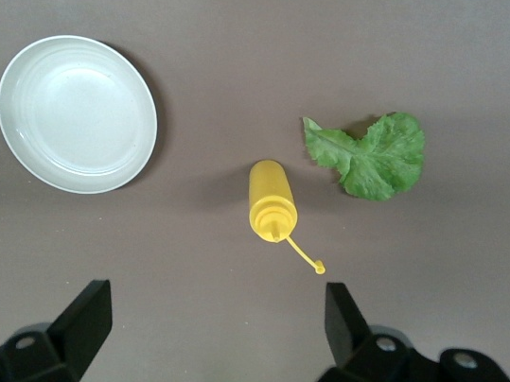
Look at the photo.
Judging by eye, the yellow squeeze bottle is 348 mm from the camera.
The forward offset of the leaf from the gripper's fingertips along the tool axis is 315 mm.
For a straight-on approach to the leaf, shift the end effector 188 mm right and 13 mm up.
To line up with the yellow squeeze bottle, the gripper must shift right.
